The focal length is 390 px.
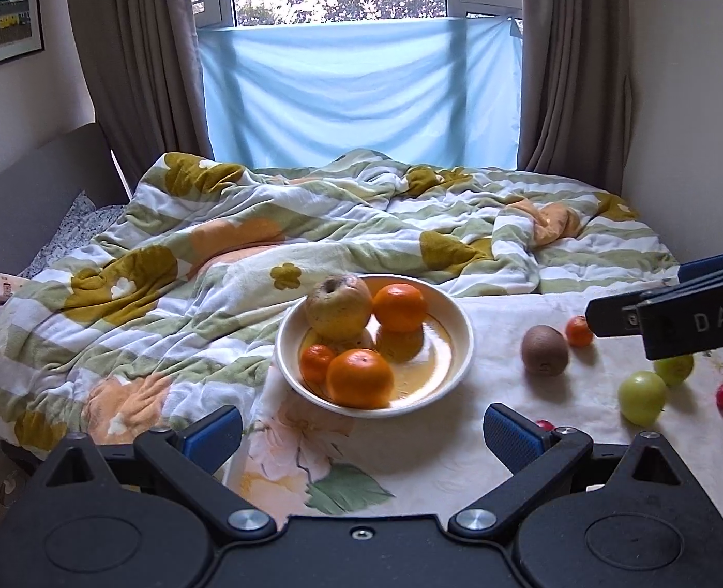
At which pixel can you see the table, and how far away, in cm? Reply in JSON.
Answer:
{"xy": [439, 456], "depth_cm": 29.7}

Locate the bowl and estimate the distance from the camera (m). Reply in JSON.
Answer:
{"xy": [457, 321], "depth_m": 0.389}

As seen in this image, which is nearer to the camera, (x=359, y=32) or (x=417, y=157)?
(x=359, y=32)

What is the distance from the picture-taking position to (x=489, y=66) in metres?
1.292

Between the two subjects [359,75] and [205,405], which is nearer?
[205,405]

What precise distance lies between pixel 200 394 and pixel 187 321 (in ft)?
0.763

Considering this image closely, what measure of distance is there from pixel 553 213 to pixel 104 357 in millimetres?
1152

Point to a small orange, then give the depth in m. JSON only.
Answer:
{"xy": [316, 362], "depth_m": 0.342}

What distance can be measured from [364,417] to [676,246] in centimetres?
125.7

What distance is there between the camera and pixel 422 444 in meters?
0.307

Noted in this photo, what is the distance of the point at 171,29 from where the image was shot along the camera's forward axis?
101.6 cm

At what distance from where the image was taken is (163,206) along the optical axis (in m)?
0.974

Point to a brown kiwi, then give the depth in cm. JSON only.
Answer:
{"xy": [545, 350], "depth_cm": 33.8}

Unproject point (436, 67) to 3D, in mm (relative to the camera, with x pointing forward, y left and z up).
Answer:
(1310, -289, 893)

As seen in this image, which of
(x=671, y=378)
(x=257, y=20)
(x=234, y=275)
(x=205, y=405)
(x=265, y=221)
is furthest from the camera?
(x=257, y=20)

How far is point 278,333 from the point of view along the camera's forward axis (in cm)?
37.8

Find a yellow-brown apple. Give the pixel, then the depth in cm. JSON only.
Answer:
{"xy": [337, 306], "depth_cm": 36.9}

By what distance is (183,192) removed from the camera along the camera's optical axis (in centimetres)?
99.1

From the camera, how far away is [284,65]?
1.310 m

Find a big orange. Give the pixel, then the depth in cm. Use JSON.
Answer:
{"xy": [399, 307], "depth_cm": 38.9}

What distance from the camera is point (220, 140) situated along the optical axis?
147.8cm

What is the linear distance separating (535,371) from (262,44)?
1.496m

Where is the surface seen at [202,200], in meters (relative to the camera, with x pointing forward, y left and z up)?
(0.986, 0.438, 0.265)
